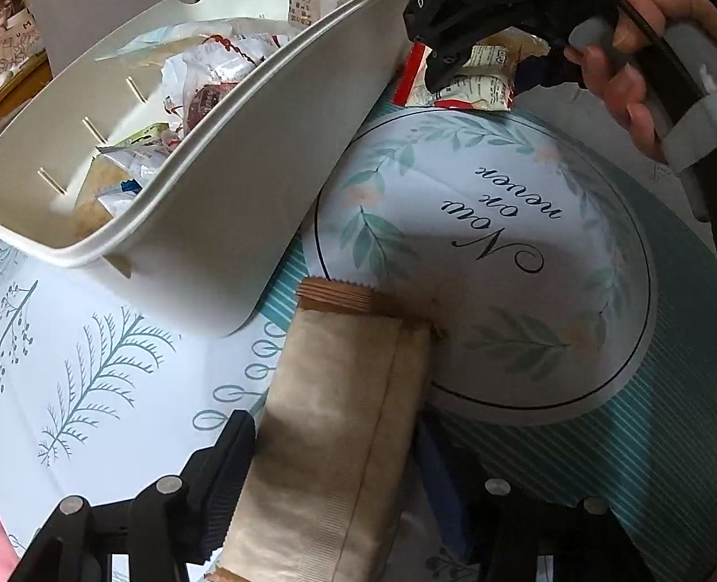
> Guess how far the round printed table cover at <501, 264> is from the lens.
15.6 cm
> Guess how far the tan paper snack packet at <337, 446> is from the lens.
10.5 cm
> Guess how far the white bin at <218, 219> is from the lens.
9.4 cm
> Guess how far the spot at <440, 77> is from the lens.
17.6 cm
